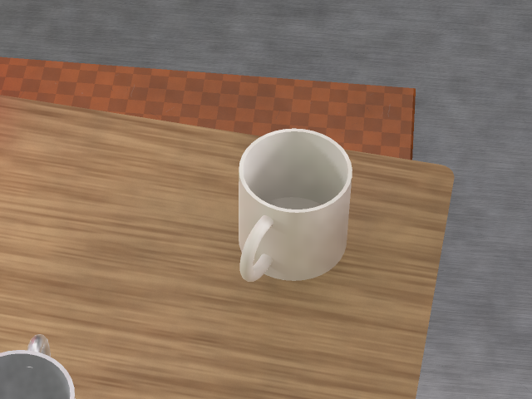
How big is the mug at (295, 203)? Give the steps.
Actual size ≈ 11.6 cm
Edge pixels: (295, 129), (295, 280)
Size in the image = 280 - 129 = 151 px
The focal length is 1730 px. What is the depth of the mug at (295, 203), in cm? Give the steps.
Depth = focal length · actual size / size in the image = 1730 · 11.6 / 151 = 132.9 cm
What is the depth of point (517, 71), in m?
2.77
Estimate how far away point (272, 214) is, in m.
1.28
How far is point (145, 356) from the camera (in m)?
1.29
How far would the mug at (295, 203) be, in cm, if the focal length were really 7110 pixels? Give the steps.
Depth = focal length · actual size / size in the image = 7110 · 11.6 / 151 = 546.2 cm
